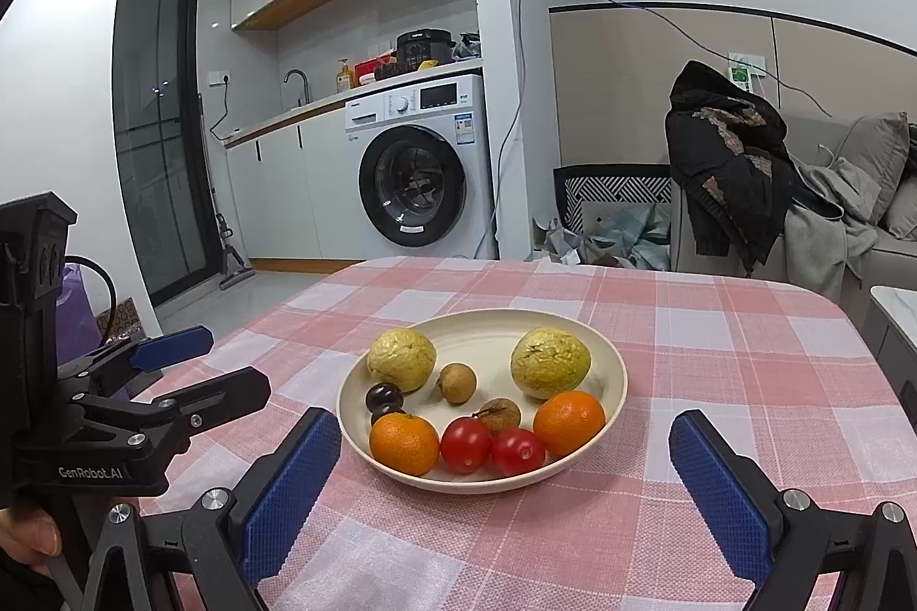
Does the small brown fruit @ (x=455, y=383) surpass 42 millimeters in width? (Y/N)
N

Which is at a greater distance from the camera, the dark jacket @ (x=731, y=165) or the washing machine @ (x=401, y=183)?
the washing machine

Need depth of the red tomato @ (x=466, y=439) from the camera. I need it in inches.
8.1 inches

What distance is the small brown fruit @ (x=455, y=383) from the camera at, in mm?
264 millimeters

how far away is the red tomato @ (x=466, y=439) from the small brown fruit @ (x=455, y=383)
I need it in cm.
6.3 centimeters

